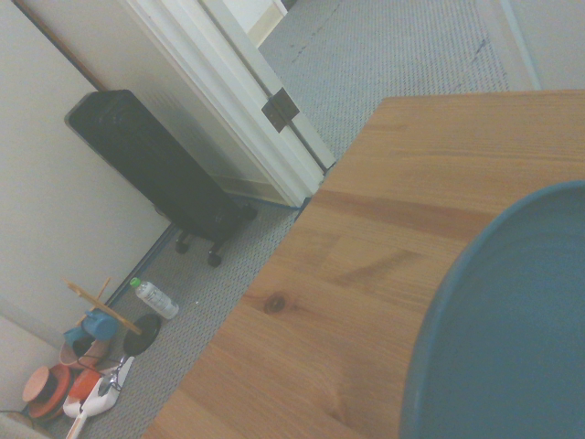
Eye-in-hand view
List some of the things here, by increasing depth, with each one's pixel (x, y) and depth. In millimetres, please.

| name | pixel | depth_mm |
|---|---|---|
| black radiator heater | [115, 124] | 1657 |
| white dustpan | [94, 404] | 1798 |
| clear plastic bottle | [156, 299] | 1880 |
| blue mug | [101, 326] | 1885 |
| orange bowl | [82, 386] | 1896 |
| pink bowl | [98, 350] | 1977 |
| red plate | [62, 373] | 1999 |
| blue mug | [77, 333] | 2020 |

